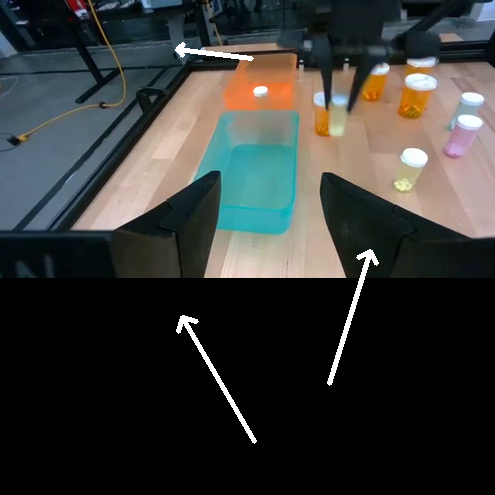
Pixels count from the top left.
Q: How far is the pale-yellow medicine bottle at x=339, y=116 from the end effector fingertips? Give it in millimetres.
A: From the fingertips, the distance to the pale-yellow medicine bottle at x=339, y=116 comes to 276 millimeters.
